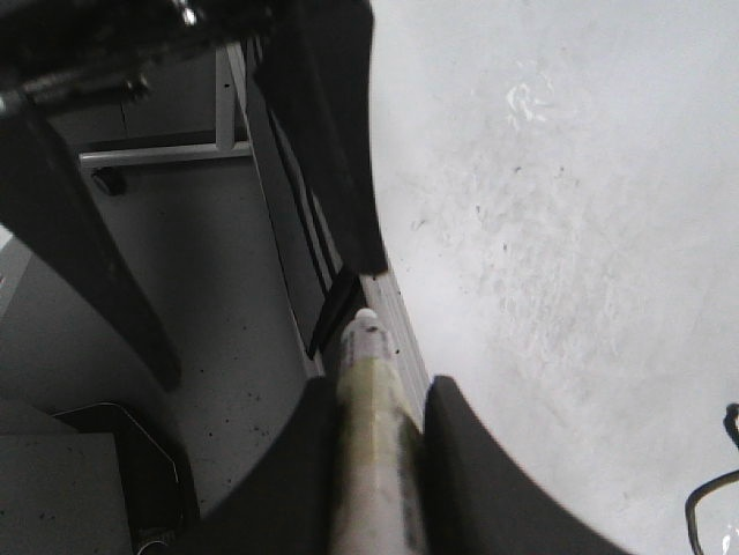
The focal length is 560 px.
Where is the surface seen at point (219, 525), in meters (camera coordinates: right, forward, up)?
(-0.018, 0.066, -0.030)

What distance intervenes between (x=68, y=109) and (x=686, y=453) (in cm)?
23.9

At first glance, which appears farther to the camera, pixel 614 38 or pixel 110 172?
pixel 110 172

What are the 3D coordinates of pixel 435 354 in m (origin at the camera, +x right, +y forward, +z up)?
(0.032, 0.289, -0.045)

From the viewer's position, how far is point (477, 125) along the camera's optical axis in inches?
11.74

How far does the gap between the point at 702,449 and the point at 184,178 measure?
123.4 centimetres

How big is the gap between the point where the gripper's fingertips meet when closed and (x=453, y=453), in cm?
3.8

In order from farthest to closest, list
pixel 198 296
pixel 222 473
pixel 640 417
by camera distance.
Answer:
pixel 198 296 > pixel 222 473 > pixel 640 417

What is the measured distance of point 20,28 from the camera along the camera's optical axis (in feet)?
0.382

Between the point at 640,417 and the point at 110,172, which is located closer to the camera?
the point at 640,417

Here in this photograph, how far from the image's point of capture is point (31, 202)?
0.113 m

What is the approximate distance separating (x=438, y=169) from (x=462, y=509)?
254mm

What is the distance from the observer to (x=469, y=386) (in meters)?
0.276

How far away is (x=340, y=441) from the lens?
0.092 meters

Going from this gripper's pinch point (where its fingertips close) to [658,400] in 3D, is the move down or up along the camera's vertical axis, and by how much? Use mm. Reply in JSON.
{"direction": "down", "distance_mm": 23}

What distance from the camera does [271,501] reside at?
7.1 cm

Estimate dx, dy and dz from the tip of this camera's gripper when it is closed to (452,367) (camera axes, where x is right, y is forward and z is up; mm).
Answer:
(38, 165, -19)

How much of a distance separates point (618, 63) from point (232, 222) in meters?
1.087

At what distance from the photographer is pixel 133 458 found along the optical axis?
1.080 m

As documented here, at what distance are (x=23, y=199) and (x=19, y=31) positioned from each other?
1.41 inches

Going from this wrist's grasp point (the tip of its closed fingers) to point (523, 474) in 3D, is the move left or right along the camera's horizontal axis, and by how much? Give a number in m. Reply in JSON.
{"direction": "right", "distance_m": 0.020}

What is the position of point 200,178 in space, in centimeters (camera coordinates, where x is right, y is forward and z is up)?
(-39.6, 129.2, 19.8)

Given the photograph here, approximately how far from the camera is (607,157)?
0.845ft

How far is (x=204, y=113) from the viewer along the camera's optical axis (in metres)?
1.272

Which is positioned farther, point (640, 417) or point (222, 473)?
point (222, 473)

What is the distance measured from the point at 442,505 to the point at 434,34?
0.989ft

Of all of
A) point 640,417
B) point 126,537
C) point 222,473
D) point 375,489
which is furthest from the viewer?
point 222,473
